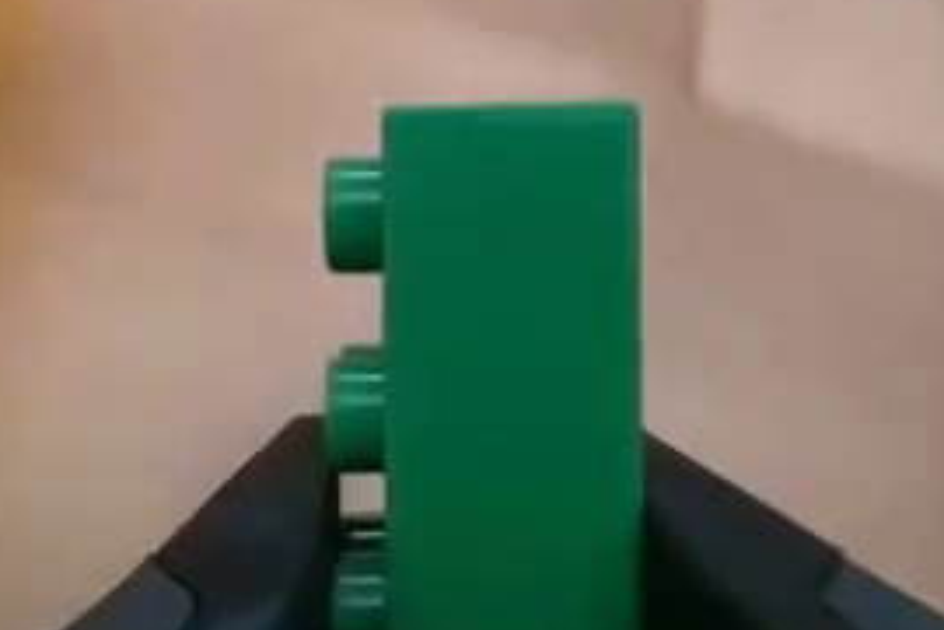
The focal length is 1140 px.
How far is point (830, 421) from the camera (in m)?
0.19
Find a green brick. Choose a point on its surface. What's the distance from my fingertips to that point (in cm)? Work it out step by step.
Where the fingertips would meet: pixel (484, 469), depth ≈ 10.9 cm
Green brick: pixel (494, 211), depth ≈ 8.5 cm
Ahead = object depth - fingertip depth = 8.5 - 10.9 = -2.4 cm
Right of the fingertips ≈ -0.2 cm
Down from the fingertips ≈ -2.3 cm
Distance = √(ahead² + right² + down²) = √((-2.4)² + (-0.2)² + (-2.3)²) = 3.3 cm
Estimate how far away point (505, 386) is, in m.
0.08
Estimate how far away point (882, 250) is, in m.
0.20
